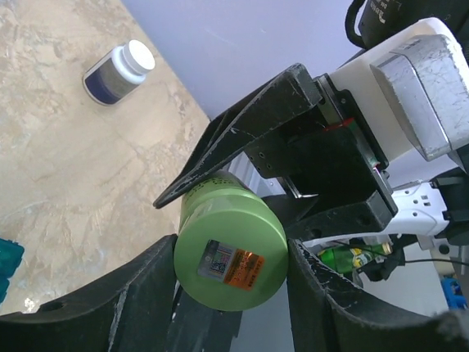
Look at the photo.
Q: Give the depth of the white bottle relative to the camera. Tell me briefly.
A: 38.0cm from the camera.
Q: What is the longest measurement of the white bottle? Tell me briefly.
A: 9.4cm end to end.
